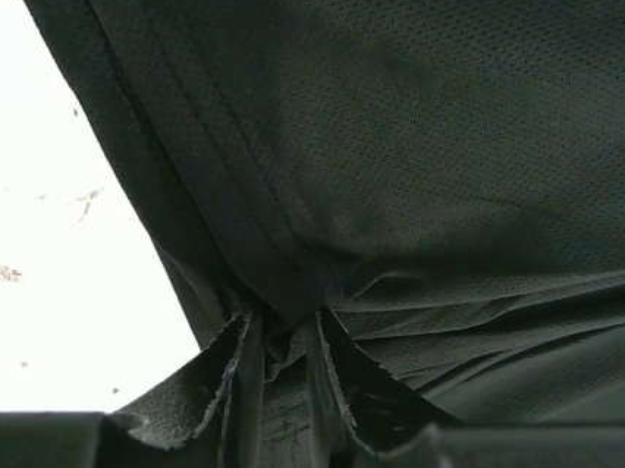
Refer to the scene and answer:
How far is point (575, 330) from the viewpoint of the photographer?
165 mm

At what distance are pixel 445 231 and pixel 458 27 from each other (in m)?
0.049

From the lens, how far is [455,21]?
0.363 ft

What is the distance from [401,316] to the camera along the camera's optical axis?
0.155 meters

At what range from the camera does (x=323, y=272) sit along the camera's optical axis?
5.66 inches

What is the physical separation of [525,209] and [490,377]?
0.201 feet

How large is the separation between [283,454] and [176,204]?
99 mm

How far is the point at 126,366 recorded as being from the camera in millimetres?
162

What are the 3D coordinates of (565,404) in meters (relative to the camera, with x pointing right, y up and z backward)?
(0.078, -0.053, -0.180)

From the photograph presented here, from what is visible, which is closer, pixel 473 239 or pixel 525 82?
pixel 525 82

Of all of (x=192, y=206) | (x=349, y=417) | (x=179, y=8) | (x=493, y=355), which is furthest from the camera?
(x=493, y=355)

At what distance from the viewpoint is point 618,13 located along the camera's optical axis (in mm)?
113

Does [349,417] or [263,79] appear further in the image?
[263,79]

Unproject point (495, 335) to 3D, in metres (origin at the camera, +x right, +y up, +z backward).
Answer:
(0.051, -0.028, -0.161)

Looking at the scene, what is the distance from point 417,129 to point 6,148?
8.7 centimetres

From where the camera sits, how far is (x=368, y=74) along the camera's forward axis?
0.117 m

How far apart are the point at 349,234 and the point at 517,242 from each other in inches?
1.66

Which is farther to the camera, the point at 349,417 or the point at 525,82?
the point at 525,82

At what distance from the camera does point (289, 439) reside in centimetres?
18.2

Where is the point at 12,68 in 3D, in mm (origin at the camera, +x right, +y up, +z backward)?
(-58, 32, -108)

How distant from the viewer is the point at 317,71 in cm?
11.6

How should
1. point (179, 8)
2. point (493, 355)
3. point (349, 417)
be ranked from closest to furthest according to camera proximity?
point (349, 417) < point (179, 8) < point (493, 355)

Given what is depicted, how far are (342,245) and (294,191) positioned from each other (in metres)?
0.020
